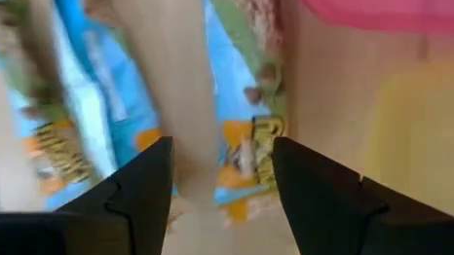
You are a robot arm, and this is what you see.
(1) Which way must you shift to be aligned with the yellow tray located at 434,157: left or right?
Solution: right
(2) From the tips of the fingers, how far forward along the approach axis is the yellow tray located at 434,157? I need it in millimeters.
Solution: ~18 millimeters
